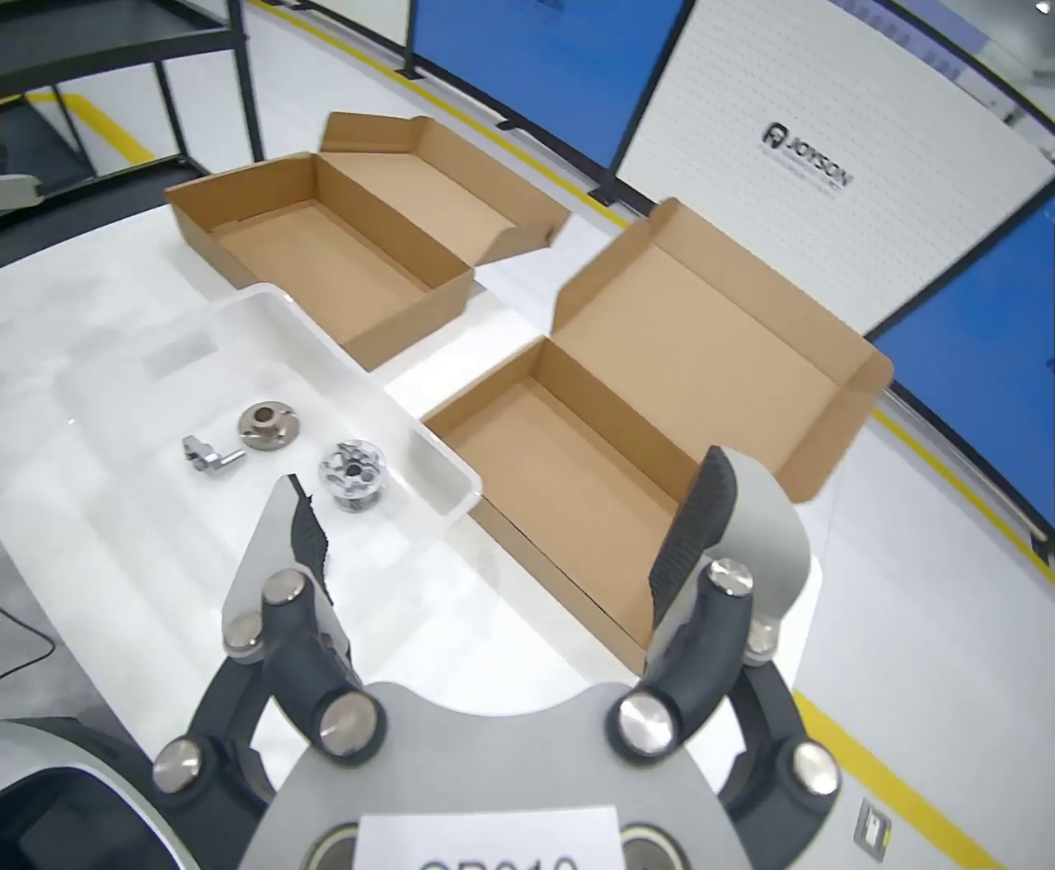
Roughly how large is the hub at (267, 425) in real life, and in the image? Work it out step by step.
Actual span ≈ 4.9 cm
Endpoints: (260, 402), (276, 449)
Span in pixels = √((276 - 260)² + (449 - 402)²) = 50 px
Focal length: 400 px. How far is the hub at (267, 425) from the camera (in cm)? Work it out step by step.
Depth = focal length · actual span / span in pixels = 400 · 4.9 / 50 = 39.2 cm
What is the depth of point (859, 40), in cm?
110.6
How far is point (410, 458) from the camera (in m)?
0.389
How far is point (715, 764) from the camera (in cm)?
34.8
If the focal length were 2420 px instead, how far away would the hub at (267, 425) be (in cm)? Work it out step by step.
Depth = focal length · actual span / span in pixels = 2420 · 4.9 / 50 = 237.2 cm
